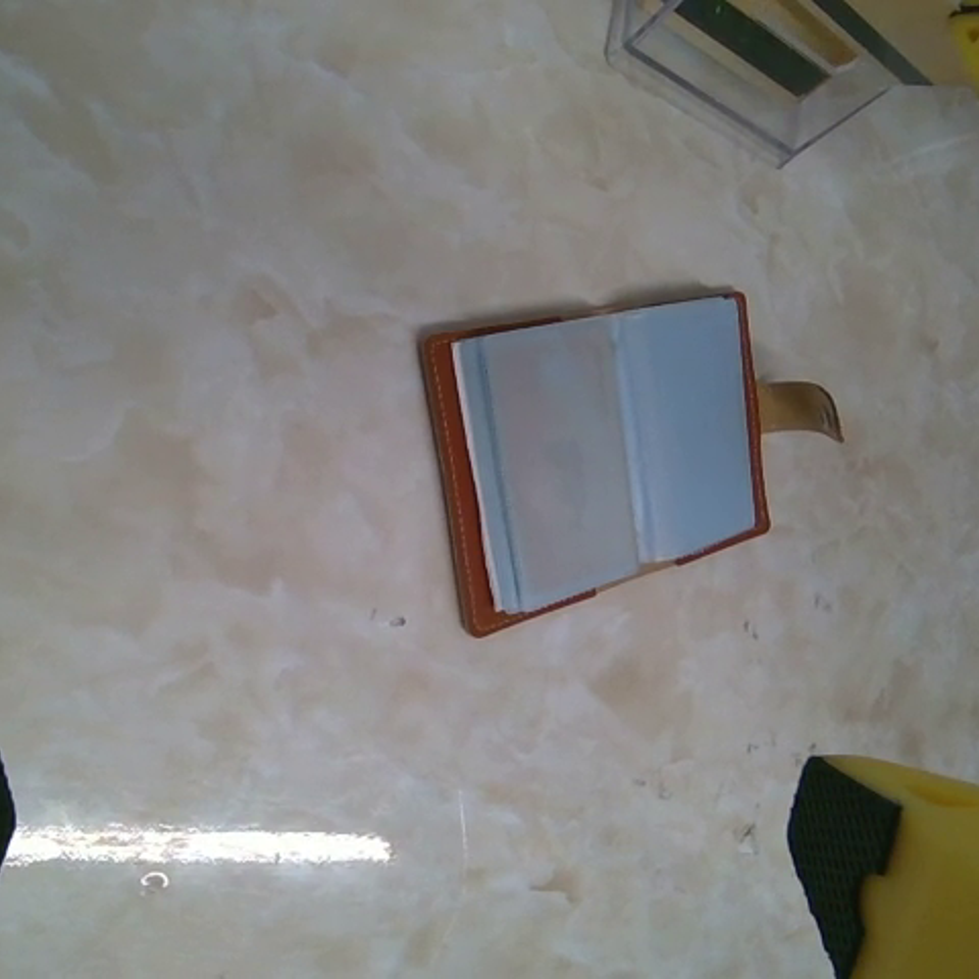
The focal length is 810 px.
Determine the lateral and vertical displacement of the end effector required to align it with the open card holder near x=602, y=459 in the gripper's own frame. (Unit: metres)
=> Right by 0.073m / down by 0.043m
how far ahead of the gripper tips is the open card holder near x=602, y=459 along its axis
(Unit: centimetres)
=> 19.8cm
